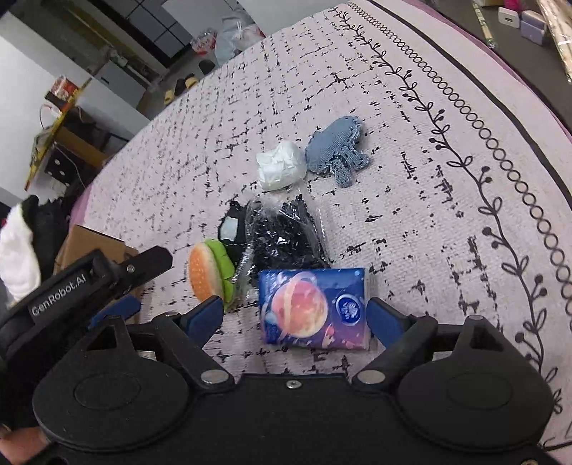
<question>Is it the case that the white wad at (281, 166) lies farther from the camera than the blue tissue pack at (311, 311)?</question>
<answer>Yes.</answer>
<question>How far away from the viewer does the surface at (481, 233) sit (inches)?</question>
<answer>About 5.4 inches.</answer>
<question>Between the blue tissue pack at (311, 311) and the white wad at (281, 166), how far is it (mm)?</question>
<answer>About 122 millimetres.</answer>
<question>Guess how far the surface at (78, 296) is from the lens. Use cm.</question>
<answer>About 9.0 centimetres.</answer>
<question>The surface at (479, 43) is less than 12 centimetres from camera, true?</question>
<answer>No.</answer>
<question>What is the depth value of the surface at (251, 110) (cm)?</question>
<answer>About 32.2 centimetres.</answer>
